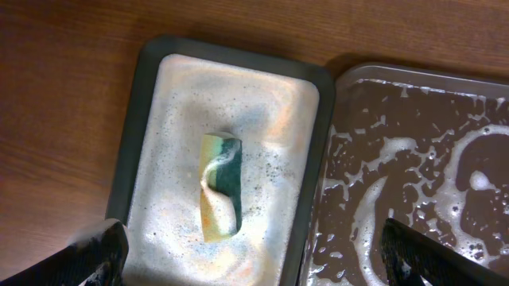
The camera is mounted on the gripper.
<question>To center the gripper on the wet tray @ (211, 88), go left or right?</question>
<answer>Left.</answer>
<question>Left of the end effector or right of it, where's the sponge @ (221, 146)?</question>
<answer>Left.</answer>
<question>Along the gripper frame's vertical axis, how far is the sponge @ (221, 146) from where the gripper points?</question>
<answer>3.1 cm down.</answer>
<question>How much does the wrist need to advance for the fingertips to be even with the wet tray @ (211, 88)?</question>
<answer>20.2 cm.</answer>
